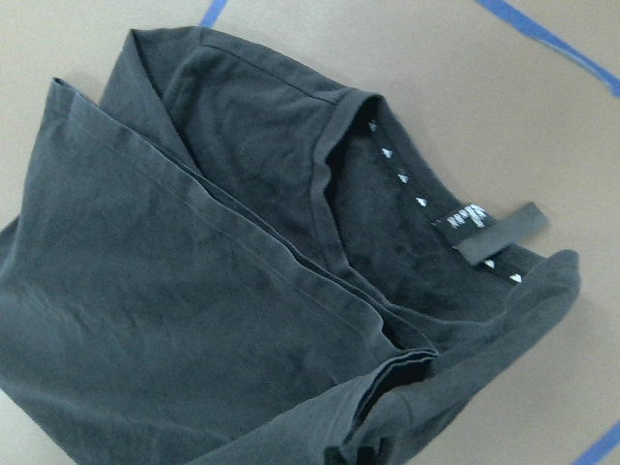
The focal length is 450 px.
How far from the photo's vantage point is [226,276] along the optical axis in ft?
1.126

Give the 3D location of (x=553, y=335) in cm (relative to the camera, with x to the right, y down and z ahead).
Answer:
(15.8, 6.8, 29.1)

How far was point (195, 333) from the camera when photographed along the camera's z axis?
1.168ft

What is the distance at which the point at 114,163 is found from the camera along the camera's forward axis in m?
0.363

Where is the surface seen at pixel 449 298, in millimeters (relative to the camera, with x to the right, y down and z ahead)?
(93, 46, 304)

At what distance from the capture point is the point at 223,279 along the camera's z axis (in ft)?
1.129

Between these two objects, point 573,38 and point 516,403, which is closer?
point 573,38

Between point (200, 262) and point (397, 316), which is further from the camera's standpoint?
point (200, 262)

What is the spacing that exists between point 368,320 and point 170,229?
17.1 cm

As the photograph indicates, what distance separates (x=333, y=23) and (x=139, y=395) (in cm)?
33.1

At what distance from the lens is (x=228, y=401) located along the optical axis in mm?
353

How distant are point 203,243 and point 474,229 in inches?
7.78

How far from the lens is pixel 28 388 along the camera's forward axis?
16.27 inches

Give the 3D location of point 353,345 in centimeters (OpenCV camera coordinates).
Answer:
(3.0, 8.1, 31.9)

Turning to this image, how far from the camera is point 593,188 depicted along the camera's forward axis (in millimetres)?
278

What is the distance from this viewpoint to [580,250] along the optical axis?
28.3 centimetres

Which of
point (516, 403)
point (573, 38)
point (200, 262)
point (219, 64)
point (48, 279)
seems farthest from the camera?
point (48, 279)

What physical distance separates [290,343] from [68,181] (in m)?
0.232

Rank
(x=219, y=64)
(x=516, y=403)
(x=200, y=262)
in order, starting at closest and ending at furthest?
(x=516, y=403)
(x=219, y=64)
(x=200, y=262)

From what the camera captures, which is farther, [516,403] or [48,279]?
[48,279]

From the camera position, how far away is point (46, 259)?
1.286ft

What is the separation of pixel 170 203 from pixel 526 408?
29.6 centimetres

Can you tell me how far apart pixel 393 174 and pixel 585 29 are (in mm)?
143
